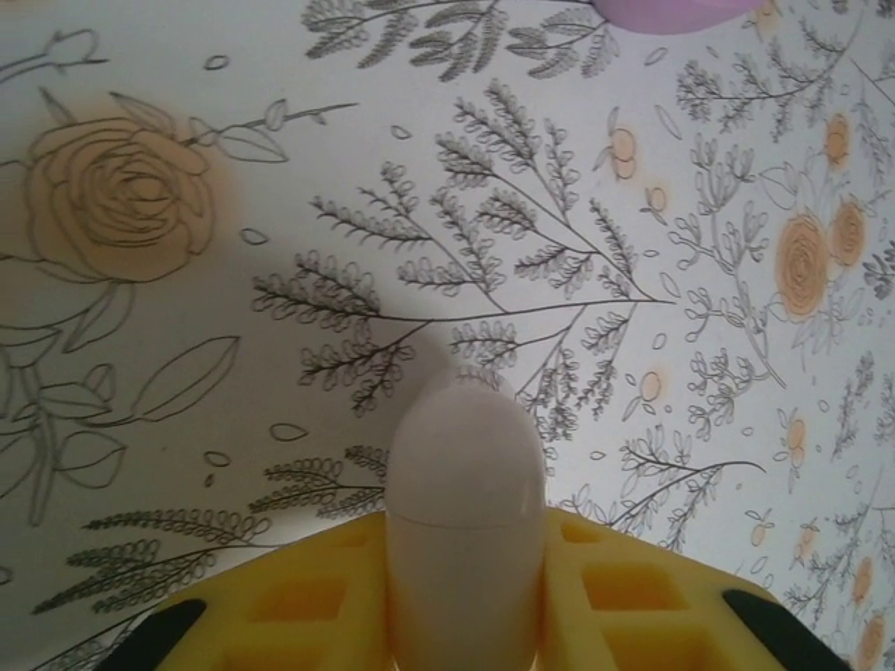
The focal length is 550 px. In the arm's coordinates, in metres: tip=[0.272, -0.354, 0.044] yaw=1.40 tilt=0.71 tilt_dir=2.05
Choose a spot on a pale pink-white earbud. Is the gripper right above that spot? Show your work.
Pale pink-white earbud: pixel (464, 469)
Spot straight below the gripper: (389, 493)
Error right in the picture ≈ -0.016 m (measured parallel to the ground, though from here the point appears right of the landing spot)
Error up in the picture ≈ 0.020 m
Picture right, in the arm's axes = (cos(yaw), sin(yaw)) = (cos(1.40), sin(1.40)) = (0.170, 0.985)
Picture up, in the arm's axes = (-sin(yaw), cos(yaw)) = (-0.985, 0.170)
Move = error right · picture right + error up · picture up = -0.016 · (0.170, 0.985) + 0.020 · (-0.985, 0.170) = (-0.022, -0.012) m
Goal = tip + move = (0.272, -0.354) + (-0.022, -0.012) = (0.250, -0.366) m
Distance to move = √((-0.022)² + (-0.012)²) = 0.025 m
Lined up (within 0.02 m)? 0.025 ≥ 0.02, so no
